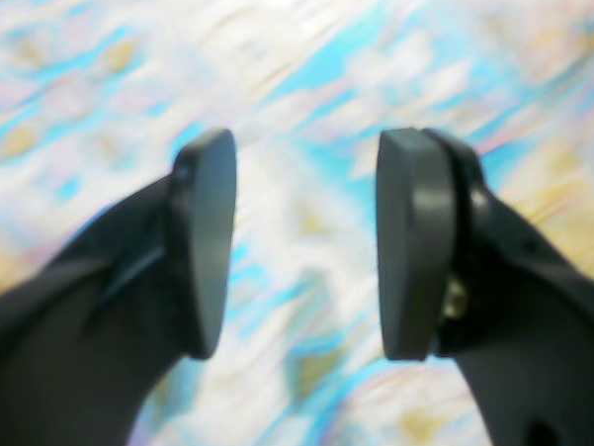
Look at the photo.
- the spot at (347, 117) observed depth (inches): 7.9
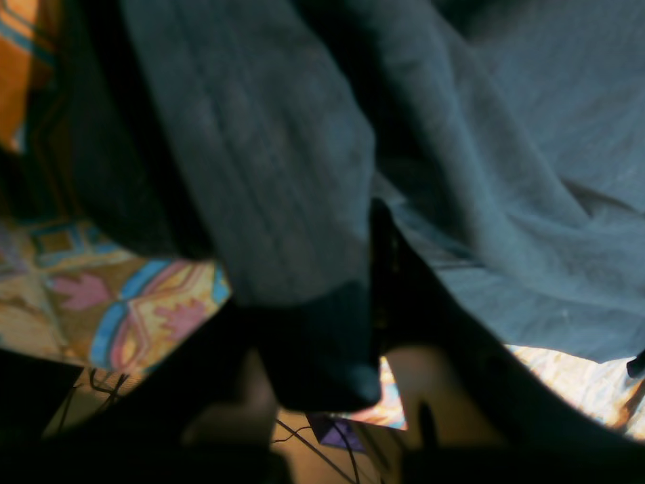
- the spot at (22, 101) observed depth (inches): 3.4
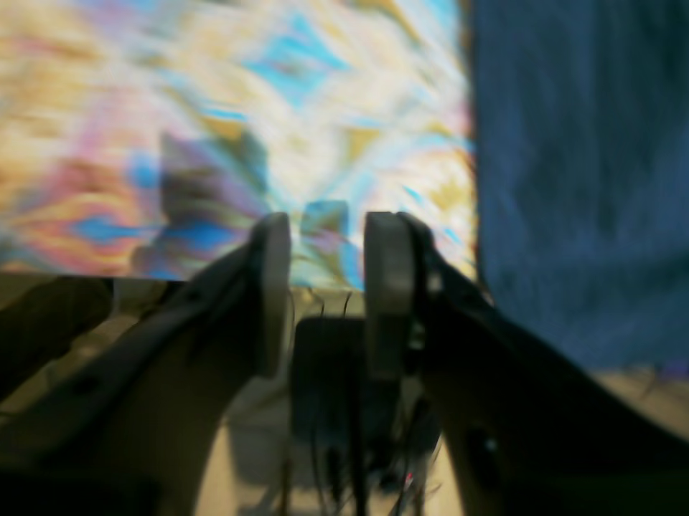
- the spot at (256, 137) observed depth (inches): 5.9
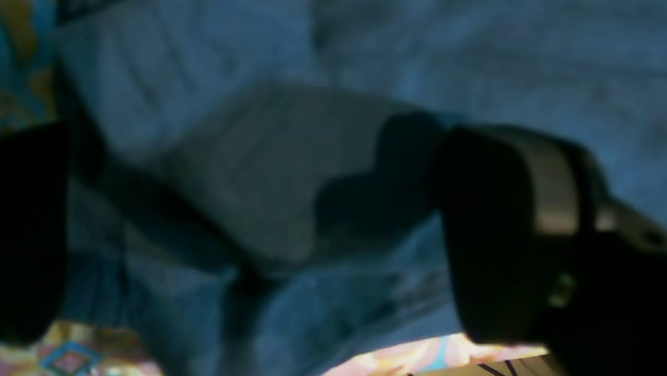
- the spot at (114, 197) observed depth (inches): 3.6
